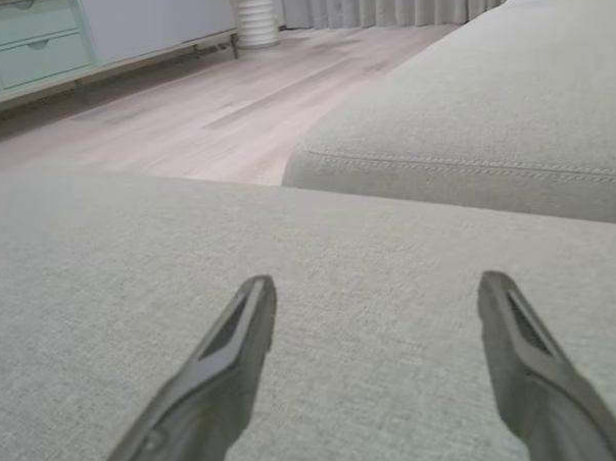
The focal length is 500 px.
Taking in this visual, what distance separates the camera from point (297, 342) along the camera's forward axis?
18.4 centimetres

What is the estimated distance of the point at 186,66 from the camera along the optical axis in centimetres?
309.5

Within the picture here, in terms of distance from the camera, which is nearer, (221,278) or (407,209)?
(221,278)

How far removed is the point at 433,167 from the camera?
17.78 inches

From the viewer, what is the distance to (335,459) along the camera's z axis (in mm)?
136

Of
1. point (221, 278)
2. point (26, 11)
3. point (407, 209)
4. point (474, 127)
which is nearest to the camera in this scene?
point (221, 278)

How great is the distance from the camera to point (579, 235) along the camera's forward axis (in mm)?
231

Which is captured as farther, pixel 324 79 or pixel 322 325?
pixel 324 79

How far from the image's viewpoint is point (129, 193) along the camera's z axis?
1.235 ft

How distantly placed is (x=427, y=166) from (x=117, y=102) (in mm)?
2257

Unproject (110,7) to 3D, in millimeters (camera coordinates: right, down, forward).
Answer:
(-866, -990, 2379)

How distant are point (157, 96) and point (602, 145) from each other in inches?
91.44

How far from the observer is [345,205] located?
0.303m

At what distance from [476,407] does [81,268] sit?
0.208m

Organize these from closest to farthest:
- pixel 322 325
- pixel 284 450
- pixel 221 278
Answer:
pixel 284 450 → pixel 322 325 → pixel 221 278

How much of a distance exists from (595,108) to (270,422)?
0.428 meters

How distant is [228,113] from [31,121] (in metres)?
0.917

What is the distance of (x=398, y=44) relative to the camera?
2935mm

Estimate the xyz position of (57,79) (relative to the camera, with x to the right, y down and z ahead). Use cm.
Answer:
(-102.3, -62.3, 222.4)

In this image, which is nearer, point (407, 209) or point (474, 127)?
point (407, 209)

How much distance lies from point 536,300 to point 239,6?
3.392m

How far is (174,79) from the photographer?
9.139ft

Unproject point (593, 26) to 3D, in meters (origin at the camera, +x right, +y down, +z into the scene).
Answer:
(0.437, -0.317, 0.736)
